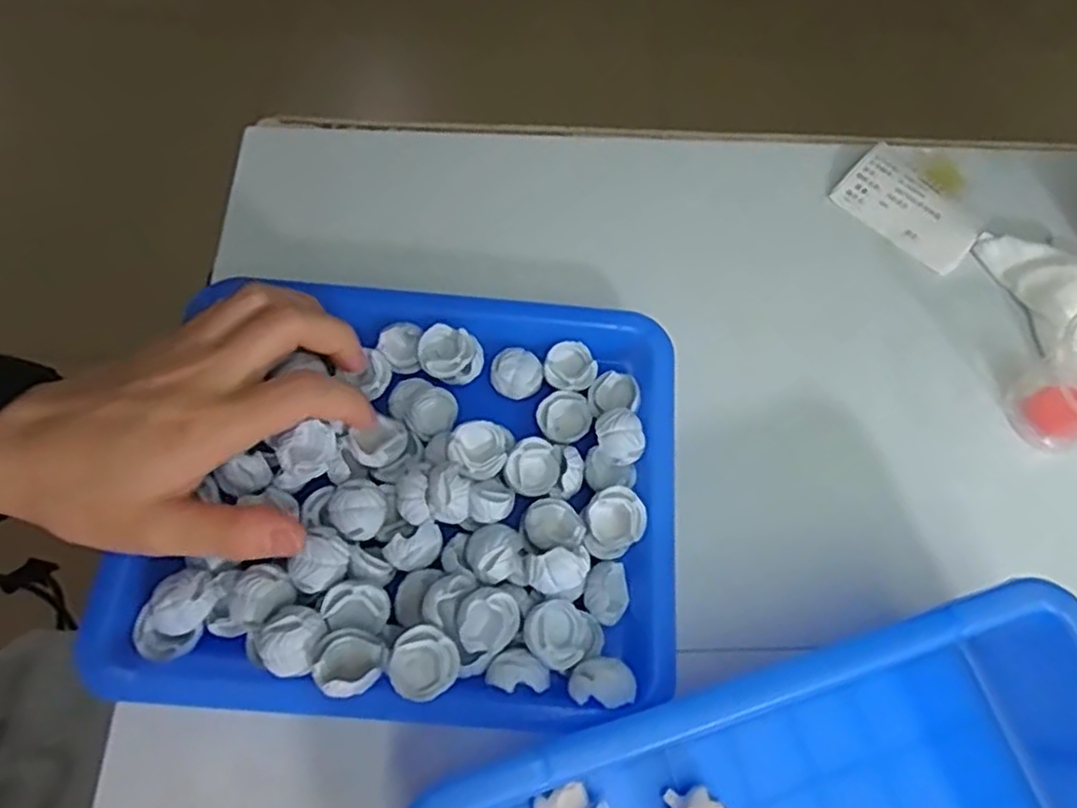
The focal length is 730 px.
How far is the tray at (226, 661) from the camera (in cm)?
30.0
